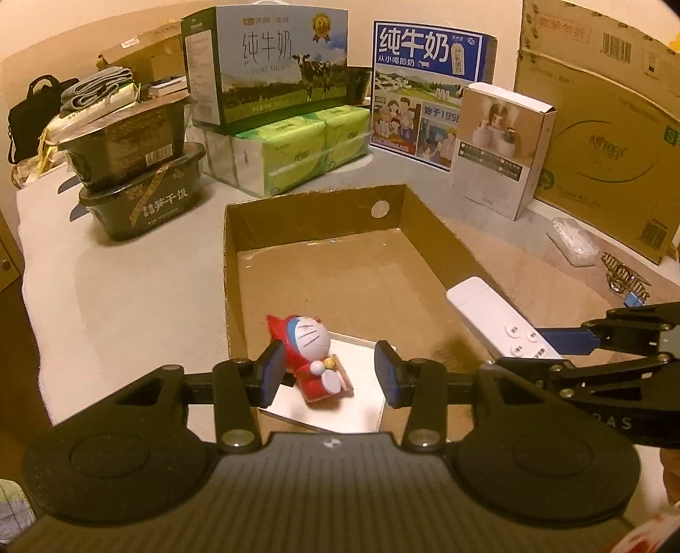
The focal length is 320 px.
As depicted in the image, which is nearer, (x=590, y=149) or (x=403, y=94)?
(x=590, y=149)

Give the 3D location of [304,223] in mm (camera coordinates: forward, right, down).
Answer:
(357, -31, -52)

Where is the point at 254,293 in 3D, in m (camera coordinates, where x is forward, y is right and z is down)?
(0.309, -0.077, 0.023)

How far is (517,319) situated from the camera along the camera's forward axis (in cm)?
18.7

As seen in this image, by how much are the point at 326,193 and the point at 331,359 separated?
19.1 cm

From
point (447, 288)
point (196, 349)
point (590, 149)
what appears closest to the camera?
point (196, 349)

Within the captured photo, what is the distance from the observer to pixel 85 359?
0.781 feet

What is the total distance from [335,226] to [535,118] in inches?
12.50

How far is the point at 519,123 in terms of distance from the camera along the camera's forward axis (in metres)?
0.352

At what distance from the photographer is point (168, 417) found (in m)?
0.062

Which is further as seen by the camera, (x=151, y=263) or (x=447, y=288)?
(x=151, y=263)

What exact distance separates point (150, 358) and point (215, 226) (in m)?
0.211

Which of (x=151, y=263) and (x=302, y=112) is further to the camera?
(x=302, y=112)

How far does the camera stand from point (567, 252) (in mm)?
365

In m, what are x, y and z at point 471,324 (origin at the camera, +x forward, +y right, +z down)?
(0.192, 0.091, 0.036)

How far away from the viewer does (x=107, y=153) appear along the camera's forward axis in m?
0.303

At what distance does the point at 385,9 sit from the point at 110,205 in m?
1.250

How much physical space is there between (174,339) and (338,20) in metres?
0.556

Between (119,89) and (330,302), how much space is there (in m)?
0.983

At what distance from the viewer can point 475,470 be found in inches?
1.84

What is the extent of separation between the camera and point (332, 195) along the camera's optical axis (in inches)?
13.61

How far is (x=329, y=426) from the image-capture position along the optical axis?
0.676ft

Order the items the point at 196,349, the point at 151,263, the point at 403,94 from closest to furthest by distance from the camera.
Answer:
the point at 196,349, the point at 151,263, the point at 403,94
